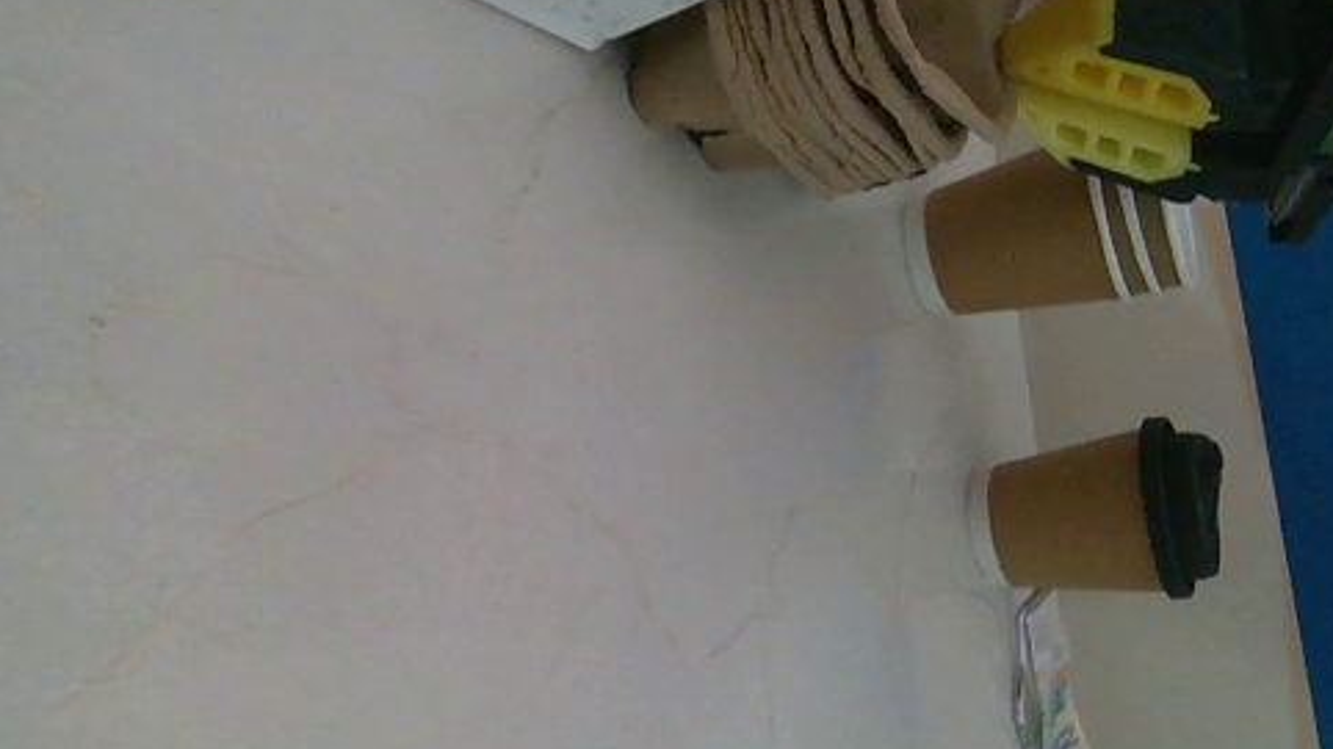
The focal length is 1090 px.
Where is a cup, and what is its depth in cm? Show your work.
Location: (1115, 512)
Edges: (1091, 587), (1096, 441)
Apparent span = √((1096 - 1091)² + (587 - 441)²) = 146 px
True span ≈ 7.3 cm
Depth = focal length × true span / apparent span = 1090 × 7.3 / 146 = 54.5 cm
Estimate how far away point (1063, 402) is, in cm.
77.6
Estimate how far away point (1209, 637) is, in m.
0.709
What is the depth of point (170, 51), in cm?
19.7
